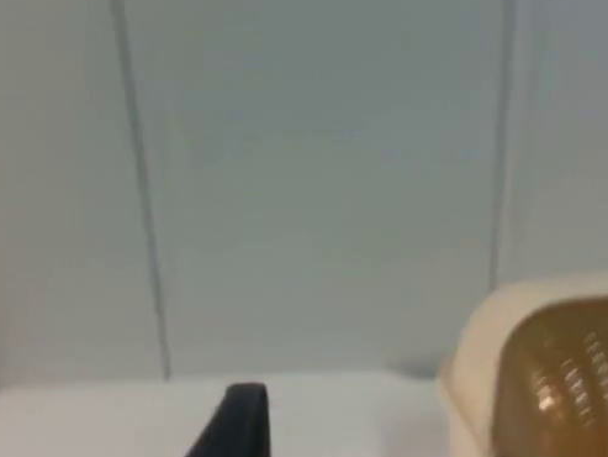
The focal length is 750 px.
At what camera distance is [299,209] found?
2.779ft

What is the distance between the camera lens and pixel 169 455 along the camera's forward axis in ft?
2.64

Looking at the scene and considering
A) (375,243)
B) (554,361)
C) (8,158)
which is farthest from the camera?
(375,243)

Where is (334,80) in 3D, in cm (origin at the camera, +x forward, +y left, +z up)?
(78.8, -3.2, 15.4)

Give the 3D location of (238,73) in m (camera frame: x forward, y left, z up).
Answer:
(0.774, 0.067, 0.159)

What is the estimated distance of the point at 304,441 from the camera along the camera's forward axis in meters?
0.82

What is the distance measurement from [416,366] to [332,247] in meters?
0.20

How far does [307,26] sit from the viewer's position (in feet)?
2.50

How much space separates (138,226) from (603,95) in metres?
0.52

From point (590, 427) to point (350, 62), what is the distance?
0.41 metres

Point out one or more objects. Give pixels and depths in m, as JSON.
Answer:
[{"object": "lid", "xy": [591, 408], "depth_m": 0.583}]

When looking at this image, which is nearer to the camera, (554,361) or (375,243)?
(554,361)

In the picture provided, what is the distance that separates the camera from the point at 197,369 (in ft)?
3.05

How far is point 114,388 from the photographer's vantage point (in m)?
0.92

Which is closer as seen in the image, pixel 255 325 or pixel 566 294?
pixel 566 294

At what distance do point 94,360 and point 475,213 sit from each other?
19.01 inches

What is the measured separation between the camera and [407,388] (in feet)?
3.02

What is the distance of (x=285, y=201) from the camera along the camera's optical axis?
84.2cm
